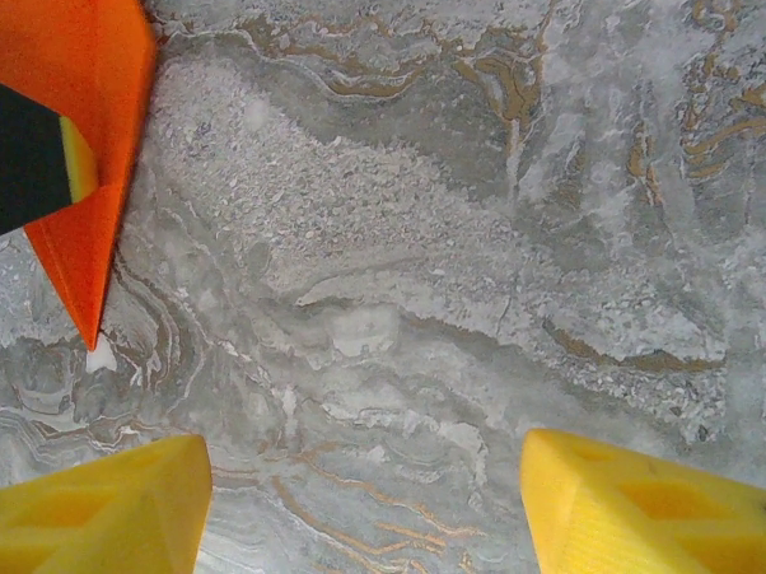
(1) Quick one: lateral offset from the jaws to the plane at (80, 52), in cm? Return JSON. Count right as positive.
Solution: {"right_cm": -13.7}
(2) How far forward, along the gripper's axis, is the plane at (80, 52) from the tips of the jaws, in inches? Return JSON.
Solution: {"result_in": 7.6}
